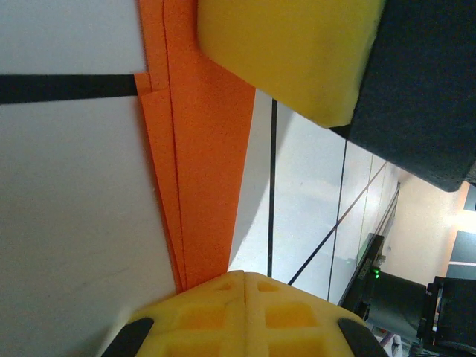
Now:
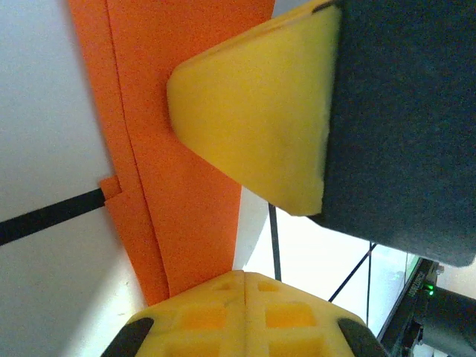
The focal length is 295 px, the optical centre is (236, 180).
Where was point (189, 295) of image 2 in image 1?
on the gripper
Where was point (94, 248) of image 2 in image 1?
[119, 145]
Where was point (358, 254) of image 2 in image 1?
[323, 232]
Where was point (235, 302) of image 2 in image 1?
on the gripper
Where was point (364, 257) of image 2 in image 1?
[327, 237]
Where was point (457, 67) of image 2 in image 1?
out of view
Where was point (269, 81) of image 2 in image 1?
out of view
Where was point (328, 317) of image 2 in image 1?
on the gripper
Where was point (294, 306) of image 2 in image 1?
on the gripper
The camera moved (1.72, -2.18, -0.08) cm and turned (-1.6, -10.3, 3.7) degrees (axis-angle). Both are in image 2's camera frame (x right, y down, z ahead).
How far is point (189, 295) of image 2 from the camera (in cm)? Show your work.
In image 1: it moves with the camera, so can't triangulate
Depth ≈ 7.5 cm
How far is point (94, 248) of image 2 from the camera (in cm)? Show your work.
In image 1: (119, 145)
Lens distortion: small
Corrected for the turn = (119, 145) rotated by (1.6, 10.3, -3.7) degrees = (174, 144)
Parallax in y = 144 − 248 = -104 px
Pixels from centre = 144 − 180 = -36 px
Depth = (focal length × move down − pixels from centre × move ahead) ÷ parallax = (295 × (-2.18) − (-36) × (-0.08)) ÷ (-104) = (-643.1 − 2.88) ÷ (-104) = -645.98 ÷ (-104) = 6.2 cm
